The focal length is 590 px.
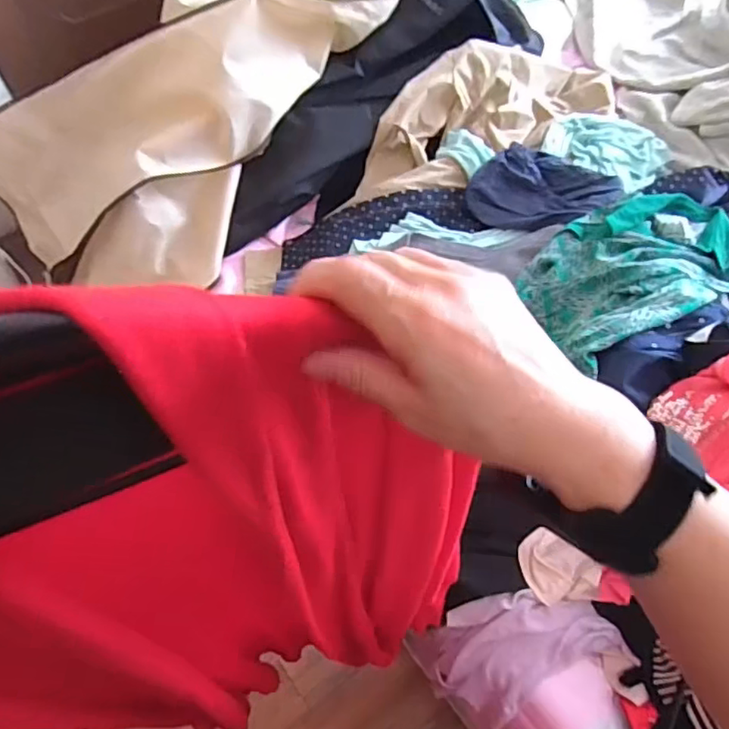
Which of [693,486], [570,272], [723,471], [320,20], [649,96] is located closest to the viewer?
[693,486]

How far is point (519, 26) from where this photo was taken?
1298mm

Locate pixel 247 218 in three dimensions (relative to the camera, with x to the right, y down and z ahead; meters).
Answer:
(-0.212, -0.264, 1.115)

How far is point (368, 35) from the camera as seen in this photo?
3.832ft

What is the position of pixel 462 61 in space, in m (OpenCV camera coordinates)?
(0.189, -0.568, 1.155)

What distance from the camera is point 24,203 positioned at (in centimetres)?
113.7

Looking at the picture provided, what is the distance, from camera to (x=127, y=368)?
0.628ft

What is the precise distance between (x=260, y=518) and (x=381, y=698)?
41.39 inches

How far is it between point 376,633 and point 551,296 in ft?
1.741

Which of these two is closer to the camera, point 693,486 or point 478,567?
point 693,486

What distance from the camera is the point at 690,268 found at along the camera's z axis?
2.833 feet

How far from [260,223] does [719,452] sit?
84.5 centimetres

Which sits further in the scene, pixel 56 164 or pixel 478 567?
pixel 56 164

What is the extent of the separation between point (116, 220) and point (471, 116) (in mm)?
687

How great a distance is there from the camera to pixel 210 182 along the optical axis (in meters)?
1.122

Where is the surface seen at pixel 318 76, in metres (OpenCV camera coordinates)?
(-0.083, -0.530, 1.146)

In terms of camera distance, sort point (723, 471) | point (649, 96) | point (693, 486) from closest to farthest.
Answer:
point (693, 486) → point (723, 471) → point (649, 96)

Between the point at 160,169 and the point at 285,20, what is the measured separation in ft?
1.072

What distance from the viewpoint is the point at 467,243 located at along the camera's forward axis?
1.040 meters

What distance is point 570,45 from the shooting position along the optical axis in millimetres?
1358

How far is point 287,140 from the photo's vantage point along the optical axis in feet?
3.687

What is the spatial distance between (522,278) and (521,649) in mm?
515

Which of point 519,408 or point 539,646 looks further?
point 539,646
